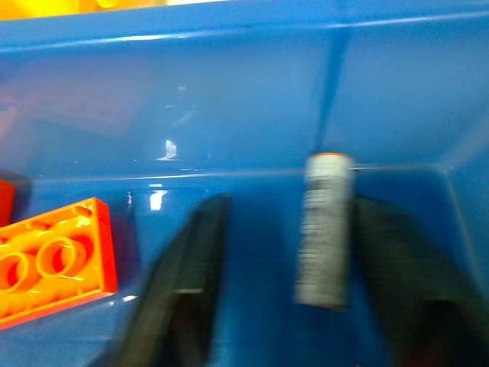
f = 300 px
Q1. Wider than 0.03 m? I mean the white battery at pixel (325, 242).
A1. nope

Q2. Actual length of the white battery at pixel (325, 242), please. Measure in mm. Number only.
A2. 46

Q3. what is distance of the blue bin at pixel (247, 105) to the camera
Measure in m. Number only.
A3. 0.084

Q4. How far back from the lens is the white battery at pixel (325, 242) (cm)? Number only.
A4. 9.1

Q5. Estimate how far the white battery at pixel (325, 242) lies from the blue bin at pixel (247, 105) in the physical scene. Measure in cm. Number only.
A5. 4.7

